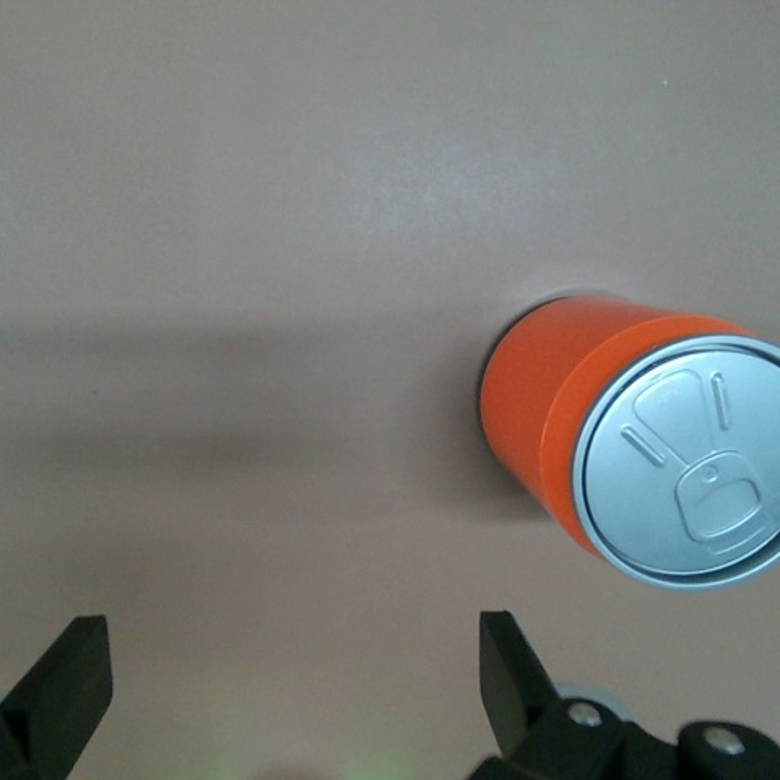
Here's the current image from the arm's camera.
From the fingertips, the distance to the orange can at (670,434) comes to 303 mm.
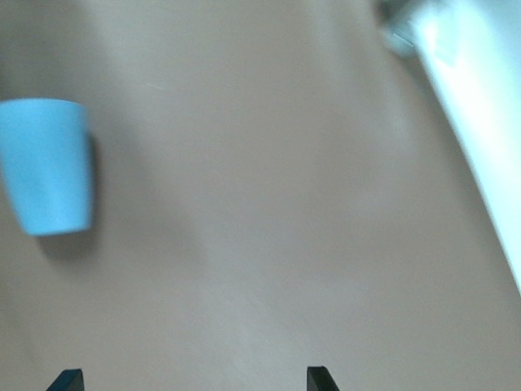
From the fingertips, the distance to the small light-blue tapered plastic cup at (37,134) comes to 245 mm.
